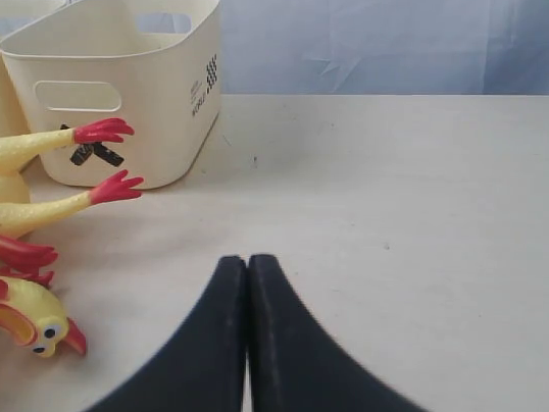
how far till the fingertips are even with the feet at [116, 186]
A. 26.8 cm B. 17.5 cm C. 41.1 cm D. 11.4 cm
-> A
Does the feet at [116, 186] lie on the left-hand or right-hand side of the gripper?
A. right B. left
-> B
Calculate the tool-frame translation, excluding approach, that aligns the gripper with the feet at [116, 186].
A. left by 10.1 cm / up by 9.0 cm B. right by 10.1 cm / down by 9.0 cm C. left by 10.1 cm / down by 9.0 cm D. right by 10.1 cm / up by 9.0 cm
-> C
